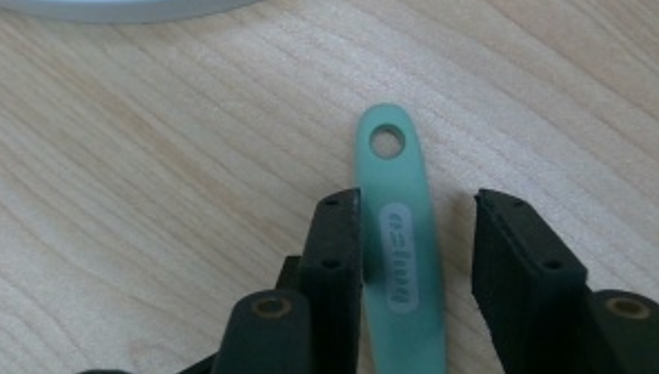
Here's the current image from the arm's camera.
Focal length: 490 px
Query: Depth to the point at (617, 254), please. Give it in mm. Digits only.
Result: 109
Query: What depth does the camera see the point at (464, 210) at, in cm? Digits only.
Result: 11.3
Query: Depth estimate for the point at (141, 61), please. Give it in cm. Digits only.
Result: 12.1
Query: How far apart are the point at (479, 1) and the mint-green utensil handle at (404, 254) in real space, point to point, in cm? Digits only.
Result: 6.3
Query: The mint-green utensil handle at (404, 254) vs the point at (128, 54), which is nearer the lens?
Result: mint-green utensil handle at (404, 254)
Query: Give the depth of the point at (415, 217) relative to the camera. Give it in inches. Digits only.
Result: 4.1
